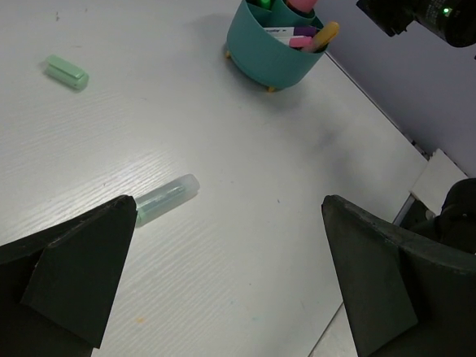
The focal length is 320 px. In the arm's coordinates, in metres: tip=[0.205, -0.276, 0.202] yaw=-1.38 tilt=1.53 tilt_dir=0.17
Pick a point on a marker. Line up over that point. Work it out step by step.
Marker: at (290, 31)
Spot straight below the gripper: (148, 296)
Error right in the image ≈ 0.118 m
Error up in the image ≈ 0.340 m
Image right, in the arm's axes = (cos(yaw), sin(yaw)) = (cos(-1.38), sin(-1.38)) = (0.190, -0.982)
Image up, in the arm's axes = (-sin(yaw), cos(yaw)) = (0.982, 0.190)
Move = error right × image right + error up × image up = 0.118 × (0.190, -0.982) + 0.340 × (0.982, 0.190) = (0.356, -0.051) m
Goal = tip + move = (0.205, -0.276) + (0.356, -0.051) = (0.561, -0.327) m
Distance to move = √(0.356² + (-0.051)²) = 0.360 m
Lined up before the move (within 0.02 m)? 0.360 ≥ 0.02, so no
